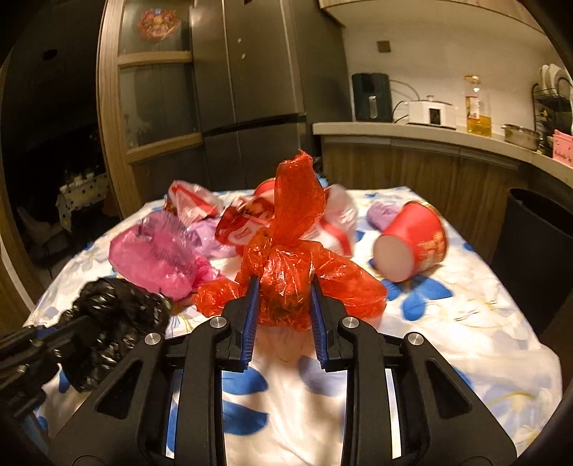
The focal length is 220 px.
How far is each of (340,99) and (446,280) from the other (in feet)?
4.01

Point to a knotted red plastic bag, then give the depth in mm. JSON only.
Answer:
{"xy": [290, 272], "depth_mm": 116}

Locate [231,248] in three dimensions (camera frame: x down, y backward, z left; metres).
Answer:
(0.027, -0.276, 0.067)

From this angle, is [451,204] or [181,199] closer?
[181,199]

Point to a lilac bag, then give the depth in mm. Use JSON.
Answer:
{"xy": [383, 215], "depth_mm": 288}

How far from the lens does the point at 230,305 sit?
93 mm

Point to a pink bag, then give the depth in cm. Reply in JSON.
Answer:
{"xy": [158, 258], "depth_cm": 16.5}

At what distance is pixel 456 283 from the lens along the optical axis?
18.3cm

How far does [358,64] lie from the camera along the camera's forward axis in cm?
106.7

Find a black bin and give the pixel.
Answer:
(537, 258)

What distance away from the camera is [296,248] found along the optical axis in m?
0.13

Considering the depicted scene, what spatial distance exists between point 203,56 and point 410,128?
116.0 centimetres

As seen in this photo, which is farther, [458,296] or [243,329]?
[458,296]

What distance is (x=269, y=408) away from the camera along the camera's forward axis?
0.371ft

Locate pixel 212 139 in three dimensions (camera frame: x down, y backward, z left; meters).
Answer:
(-0.519, -1.166, 0.420)

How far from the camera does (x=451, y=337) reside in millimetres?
127

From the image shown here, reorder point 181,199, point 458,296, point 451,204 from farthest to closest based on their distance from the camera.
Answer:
point 451,204
point 181,199
point 458,296

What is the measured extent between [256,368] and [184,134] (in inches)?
56.81

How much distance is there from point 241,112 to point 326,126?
421 mm

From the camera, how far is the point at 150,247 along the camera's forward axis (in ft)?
0.53

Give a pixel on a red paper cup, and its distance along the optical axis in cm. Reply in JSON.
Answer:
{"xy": [412, 247], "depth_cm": 17.5}

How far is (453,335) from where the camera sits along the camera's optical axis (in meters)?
0.13
